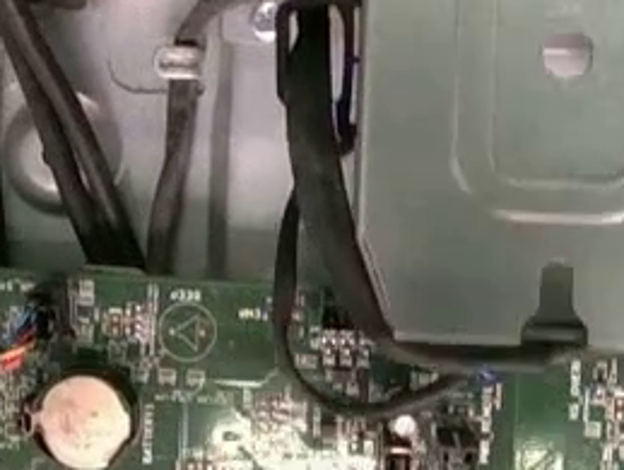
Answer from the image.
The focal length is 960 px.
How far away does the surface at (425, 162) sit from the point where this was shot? Approximately 117 mm
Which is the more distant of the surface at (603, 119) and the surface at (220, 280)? The surface at (220, 280)
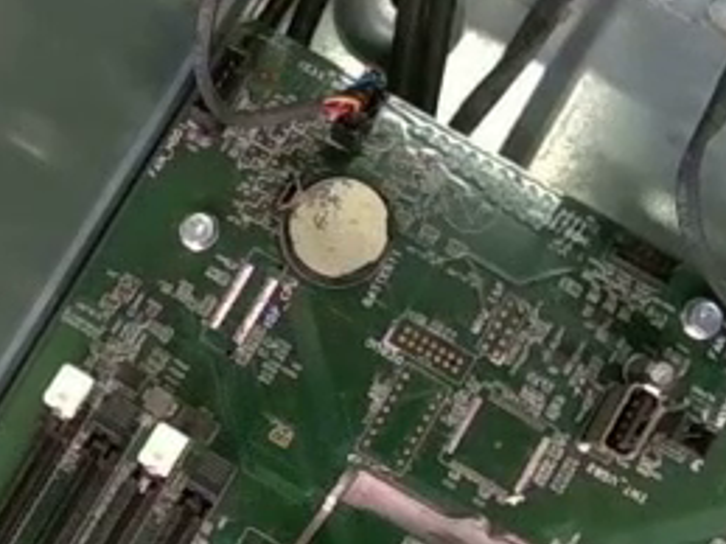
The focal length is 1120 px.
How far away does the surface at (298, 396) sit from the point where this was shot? Approximately 220 mm
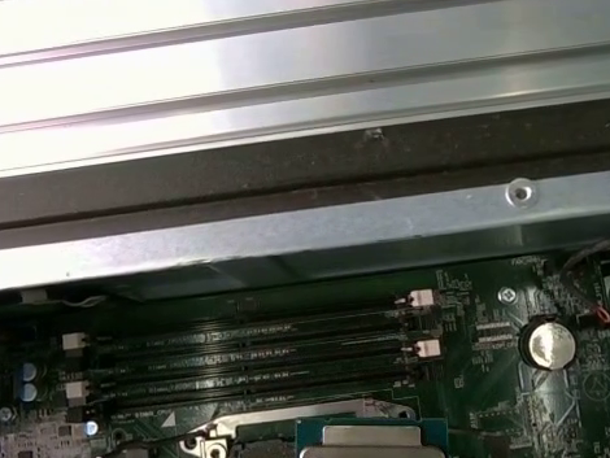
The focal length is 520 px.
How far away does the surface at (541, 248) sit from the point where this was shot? Approximately 217 mm
